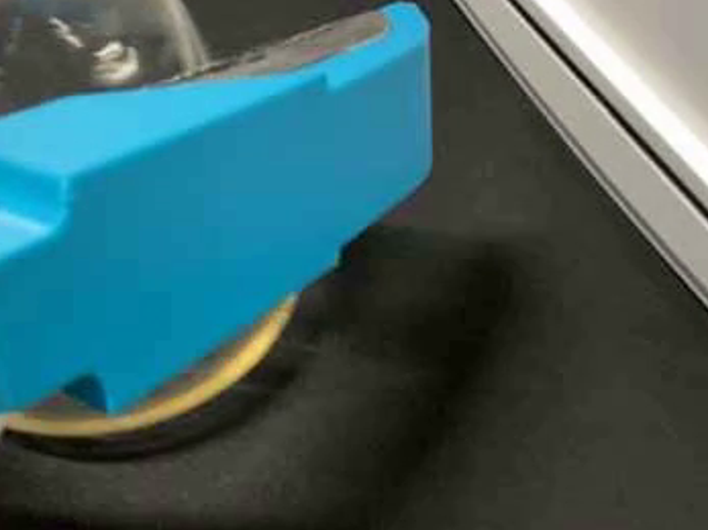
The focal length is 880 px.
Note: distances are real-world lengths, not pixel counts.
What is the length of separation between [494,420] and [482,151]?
0.084 meters

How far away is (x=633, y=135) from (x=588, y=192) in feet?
0.085

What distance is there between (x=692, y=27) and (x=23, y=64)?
135mm

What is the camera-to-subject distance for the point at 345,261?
8.69 inches

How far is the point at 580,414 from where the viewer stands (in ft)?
0.635

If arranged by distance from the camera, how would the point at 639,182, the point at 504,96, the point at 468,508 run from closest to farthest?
the point at 468,508 < the point at 639,182 < the point at 504,96

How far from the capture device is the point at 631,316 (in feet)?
0.687

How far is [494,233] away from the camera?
226 millimetres

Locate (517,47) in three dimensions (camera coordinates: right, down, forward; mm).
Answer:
(47, -64, 253)

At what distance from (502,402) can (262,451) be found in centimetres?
5.2

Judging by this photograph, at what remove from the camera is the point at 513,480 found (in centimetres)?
18.5

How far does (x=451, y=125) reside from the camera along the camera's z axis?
252 mm

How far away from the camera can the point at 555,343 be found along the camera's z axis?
20.5cm

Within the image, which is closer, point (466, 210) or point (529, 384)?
point (529, 384)

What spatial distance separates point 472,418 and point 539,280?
43 mm

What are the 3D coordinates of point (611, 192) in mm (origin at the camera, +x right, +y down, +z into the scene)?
(69, -19, 232)

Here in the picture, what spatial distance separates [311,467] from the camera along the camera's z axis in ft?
0.614

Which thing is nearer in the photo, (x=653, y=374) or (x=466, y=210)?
(x=653, y=374)

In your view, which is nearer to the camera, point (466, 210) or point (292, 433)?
point (292, 433)

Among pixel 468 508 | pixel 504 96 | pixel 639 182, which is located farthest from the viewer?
pixel 504 96

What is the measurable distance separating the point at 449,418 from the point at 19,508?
0.279ft

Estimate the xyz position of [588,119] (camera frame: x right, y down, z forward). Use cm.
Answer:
(6.2, -3.8, 22.8)

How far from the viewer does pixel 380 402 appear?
0.196 m
